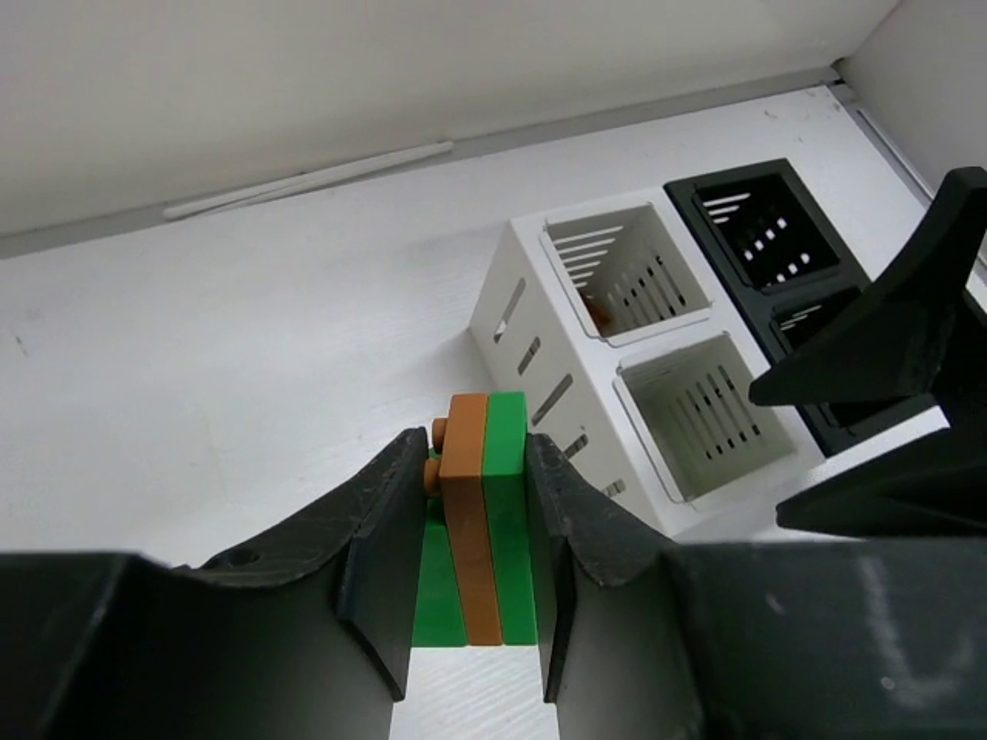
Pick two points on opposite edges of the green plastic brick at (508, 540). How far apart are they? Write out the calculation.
Real size ~ 6.8 cm
Opposite edges: (502, 393), (513, 643)
Size in pixels = sqrt((513 - 502)**2 + (643 - 393)**2) = 250 px
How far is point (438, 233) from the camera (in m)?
0.480
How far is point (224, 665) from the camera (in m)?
0.047
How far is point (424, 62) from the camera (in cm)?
44.8
